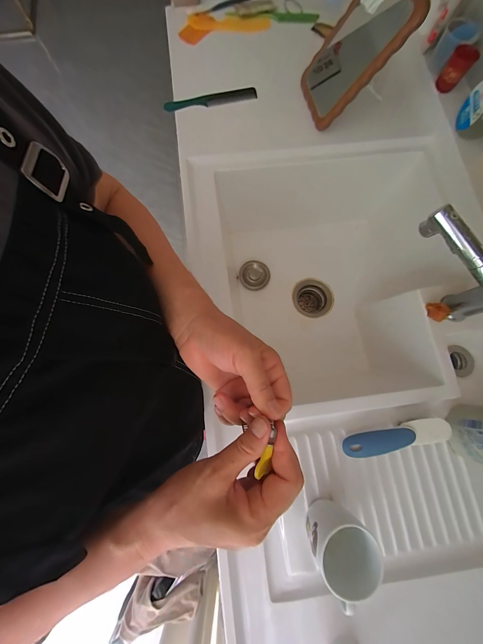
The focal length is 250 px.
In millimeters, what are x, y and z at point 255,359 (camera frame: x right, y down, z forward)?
(11, 31, 207)

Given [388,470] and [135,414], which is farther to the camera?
[388,470]

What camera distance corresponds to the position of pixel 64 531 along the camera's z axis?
168mm

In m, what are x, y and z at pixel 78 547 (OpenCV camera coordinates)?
(-0.115, 0.158, 0.175)

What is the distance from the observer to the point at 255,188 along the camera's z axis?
594 millimetres

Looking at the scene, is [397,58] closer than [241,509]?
No

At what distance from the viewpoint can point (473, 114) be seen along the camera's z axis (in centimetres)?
47.5

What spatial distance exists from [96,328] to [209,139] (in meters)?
0.553

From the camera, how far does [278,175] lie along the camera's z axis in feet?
1.884

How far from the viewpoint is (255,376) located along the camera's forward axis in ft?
0.673

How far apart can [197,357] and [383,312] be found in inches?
20.50

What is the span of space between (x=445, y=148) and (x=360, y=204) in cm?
18.0

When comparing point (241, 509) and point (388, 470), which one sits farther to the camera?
point (388, 470)

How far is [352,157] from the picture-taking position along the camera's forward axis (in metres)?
0.556

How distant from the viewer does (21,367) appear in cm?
14.6

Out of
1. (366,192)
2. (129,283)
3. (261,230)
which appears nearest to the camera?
(129,283)

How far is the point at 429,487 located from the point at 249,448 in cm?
43.9

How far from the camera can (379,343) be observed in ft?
2.023

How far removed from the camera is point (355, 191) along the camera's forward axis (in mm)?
612

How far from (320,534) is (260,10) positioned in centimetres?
108.9

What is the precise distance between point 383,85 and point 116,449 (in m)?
0.901

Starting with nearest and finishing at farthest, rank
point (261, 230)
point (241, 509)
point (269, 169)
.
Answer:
point (241, 509) < point (269, 169) < point (261, 230)

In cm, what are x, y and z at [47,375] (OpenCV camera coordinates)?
(-12.3, 3.4, 15.7)
